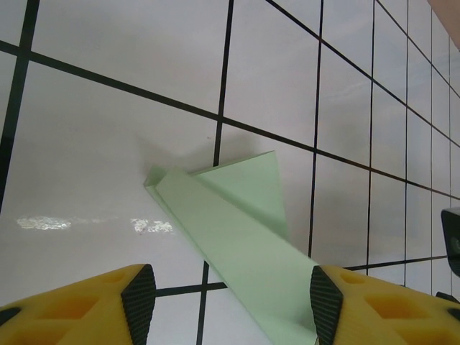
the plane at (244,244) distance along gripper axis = 2.6 inches
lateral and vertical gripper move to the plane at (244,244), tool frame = right by 0.3 inches, then down by 1.6 inches
